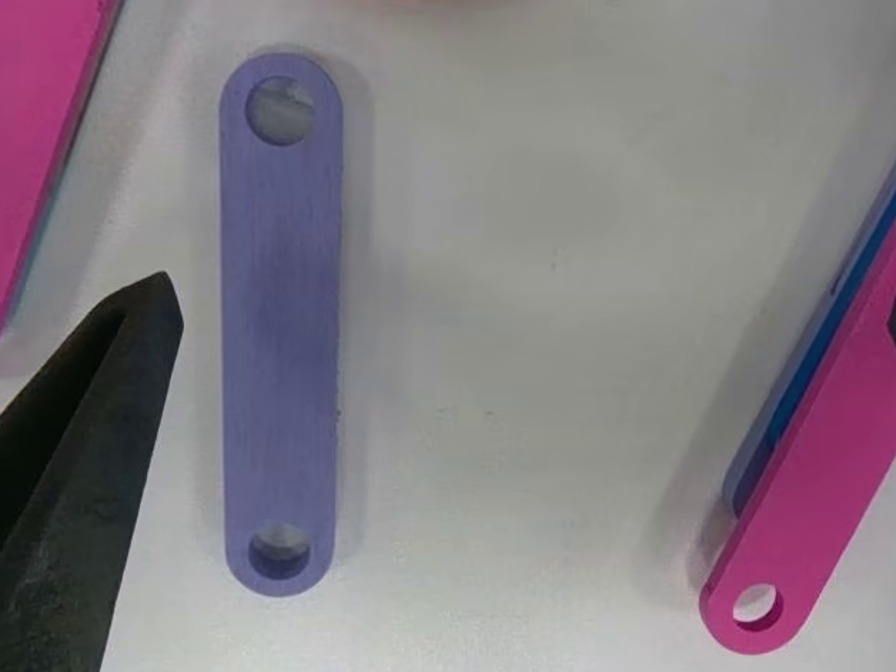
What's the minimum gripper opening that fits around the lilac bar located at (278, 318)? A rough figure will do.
2 cm

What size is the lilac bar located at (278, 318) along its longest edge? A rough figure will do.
9 cm

